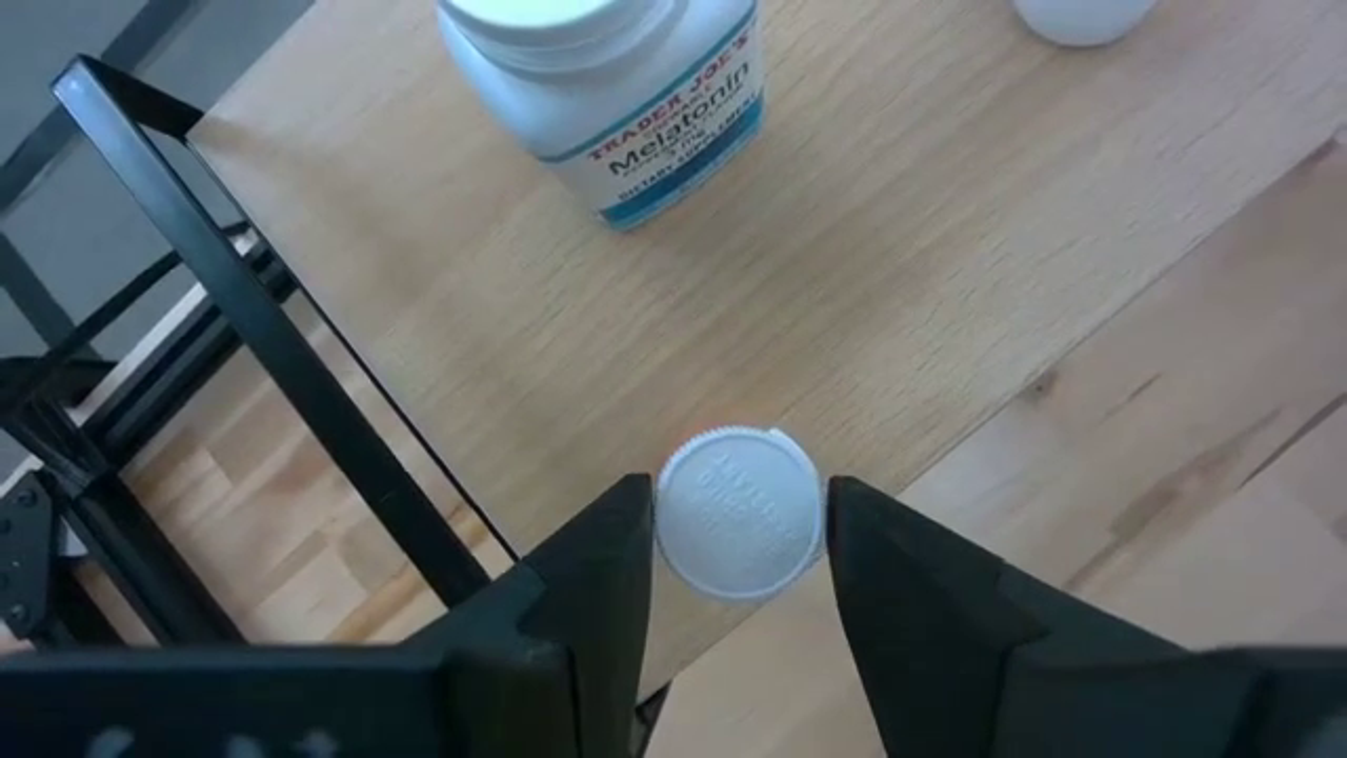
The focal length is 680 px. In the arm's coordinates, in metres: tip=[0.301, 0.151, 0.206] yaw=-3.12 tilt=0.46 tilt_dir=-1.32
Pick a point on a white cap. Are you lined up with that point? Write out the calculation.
White cap: pixel (735, 512)
Where the gripper would land: (742, 503)
Gap right in the image ≈ -0.001 m
Gap up in the image ≈ -0.001 m
Image right, in the arm's axes = (cos(yaw), sin(yaw)) = (cos(-3.12), sin(-3.12)) = (-1.000, -0.022)
Image up, in the arm's axes = (-sin(yaw), cos(yaw)) = (0.022, -1.000)
Move = gap right · image right + gap up · image up = -0.001 · (-1.000, -0.022) + (-0.001) · (0.022, -1.000) = (0.001, 0.001) m
Goal = tip + move = (0.301, 0.151) + (0.001, 0.001) = (0.302, 0.152) m
Length of the move = √(0.001² + 0.001²) = 0.001 m
Lined up (within 0.02 m)? 0.001 < 0.02, so yes
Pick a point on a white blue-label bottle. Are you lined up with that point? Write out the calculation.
White blue-label bottle: pixel (600, 95)
Where the gripper would land: (742, 503)
Gap right in the image ≈ -0.021 m
Gap up in the image ≈ 0.064 m
Image right, in the arm's axes = (cos(yaw), sin(yaw)) = (cos(-3.12), sin(-3.12)) = (-1.000, -0.022)
Image up, in the arm's axes = (-sin(yaw), cos(yaw)) = (0.022, -1.000)
Move = gap right · image right + gap up · image up = -0.021 · (-1.000, -0.022) + 0.064 · (0.022, -1.000) = (0.022, -0.064) m
Goal = tip + move = (0.301, 0.151) + (0.022, -0.064) = (0.323, 0.087) m
Length of the move = √(0.022² + (-0.064)²) = 0.068 m
Lined up (within 0.02 m)? 0.068 ≥ 0.02, so no
